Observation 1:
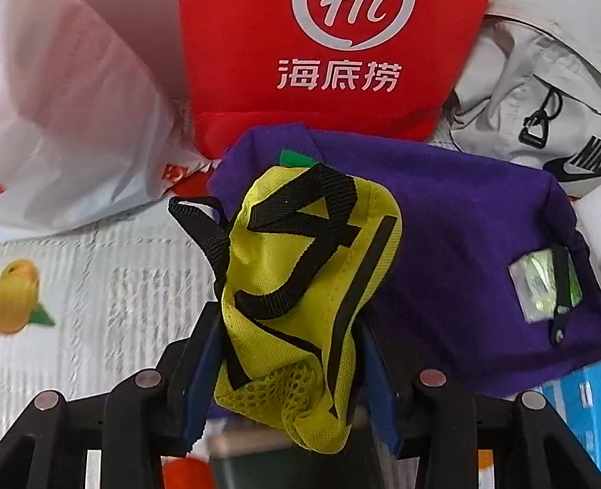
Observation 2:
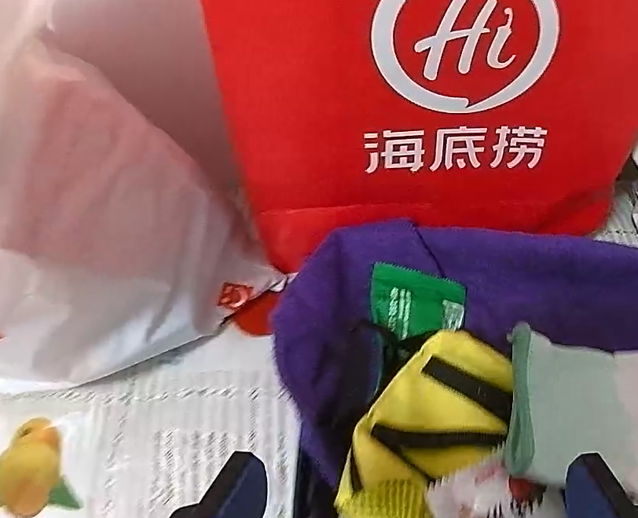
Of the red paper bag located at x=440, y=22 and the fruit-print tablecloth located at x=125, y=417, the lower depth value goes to the red paper bag.
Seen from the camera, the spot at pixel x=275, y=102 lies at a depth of 22 cm.
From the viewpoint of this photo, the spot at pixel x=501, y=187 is 26 cm away.
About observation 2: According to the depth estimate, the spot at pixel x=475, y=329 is 26 cm from the camera.
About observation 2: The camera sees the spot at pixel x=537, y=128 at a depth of 23 cm.
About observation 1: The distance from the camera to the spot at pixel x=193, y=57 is 21 cm.
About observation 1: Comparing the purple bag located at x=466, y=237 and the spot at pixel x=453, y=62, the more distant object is the purple bag located at x=466, y=237.
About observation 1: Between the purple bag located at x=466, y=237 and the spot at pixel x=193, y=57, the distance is 26 cm.
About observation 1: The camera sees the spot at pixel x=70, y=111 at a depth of 15 cm.
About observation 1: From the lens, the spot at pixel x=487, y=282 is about 27 cm away.
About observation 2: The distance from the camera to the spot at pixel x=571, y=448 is 16 cm.
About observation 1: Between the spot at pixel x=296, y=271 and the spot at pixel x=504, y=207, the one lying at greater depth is the spot at pixel x=504, y=207.
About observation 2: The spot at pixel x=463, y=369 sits 21 cm from the camera.
